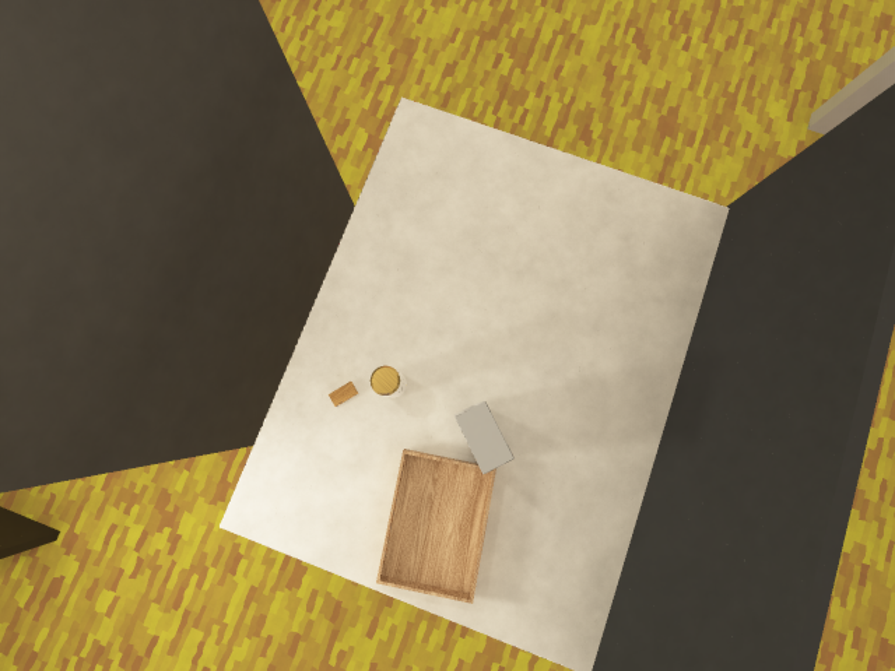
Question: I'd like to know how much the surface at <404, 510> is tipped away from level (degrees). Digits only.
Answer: 0

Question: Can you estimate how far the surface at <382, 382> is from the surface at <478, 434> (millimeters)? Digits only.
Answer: 198

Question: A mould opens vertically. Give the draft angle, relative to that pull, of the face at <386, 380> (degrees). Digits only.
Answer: 90

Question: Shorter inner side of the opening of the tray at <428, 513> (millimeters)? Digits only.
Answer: 170

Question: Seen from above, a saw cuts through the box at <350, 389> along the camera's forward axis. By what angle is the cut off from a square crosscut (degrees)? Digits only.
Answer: 31

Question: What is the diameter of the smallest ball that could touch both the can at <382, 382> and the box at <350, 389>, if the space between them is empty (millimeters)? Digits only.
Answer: 46

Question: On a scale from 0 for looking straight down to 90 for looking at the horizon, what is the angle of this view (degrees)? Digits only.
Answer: 9

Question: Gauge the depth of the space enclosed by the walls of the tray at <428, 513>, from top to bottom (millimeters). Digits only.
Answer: 31

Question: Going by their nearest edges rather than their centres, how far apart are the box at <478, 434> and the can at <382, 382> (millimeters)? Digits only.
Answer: 109

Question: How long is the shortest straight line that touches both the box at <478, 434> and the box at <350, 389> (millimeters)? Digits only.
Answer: 196

